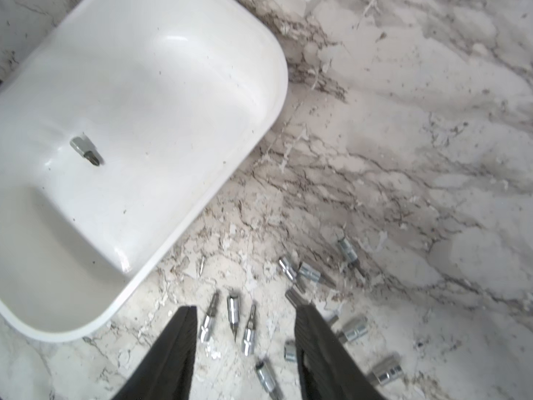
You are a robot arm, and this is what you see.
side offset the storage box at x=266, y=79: 2.0cm to the right
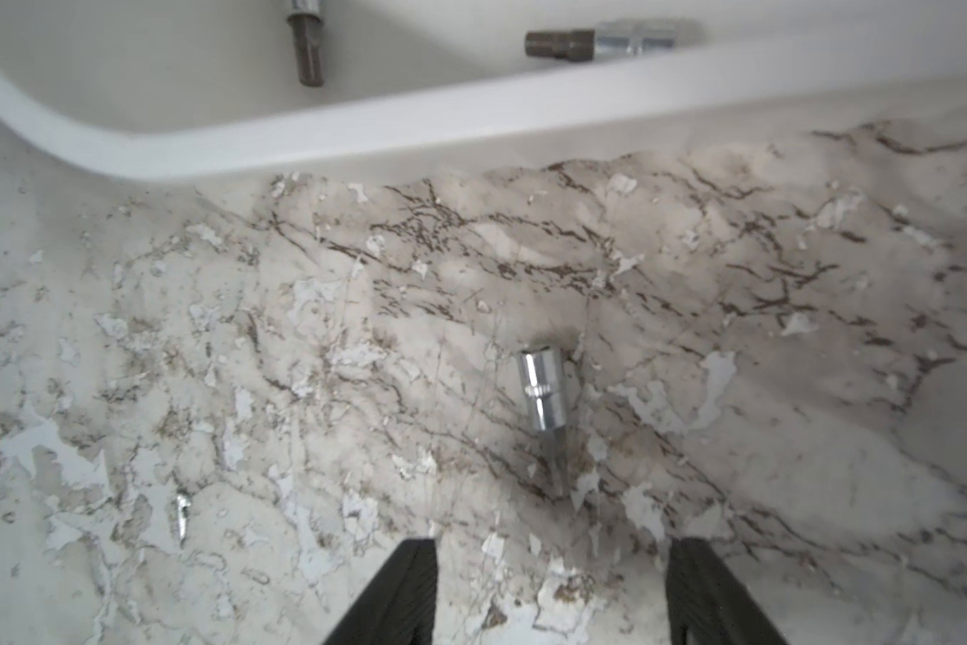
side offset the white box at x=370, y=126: 2.0cm to the left
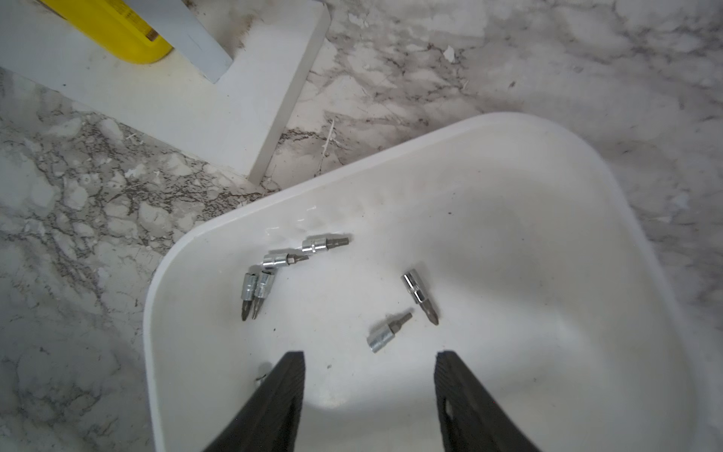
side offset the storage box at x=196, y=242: 9.6cm to the left
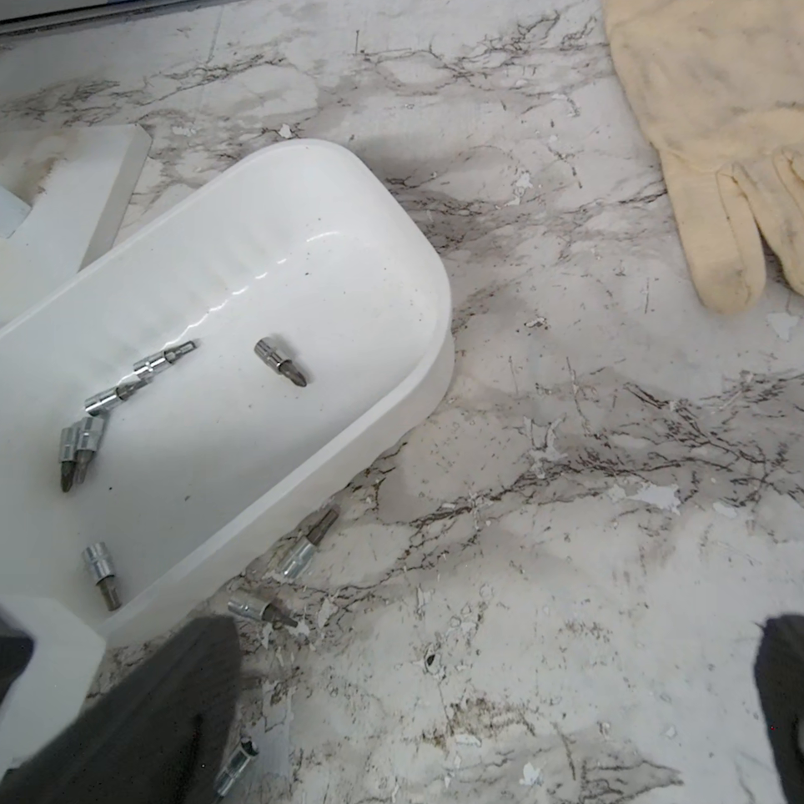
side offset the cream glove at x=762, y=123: 15.7cm to the right
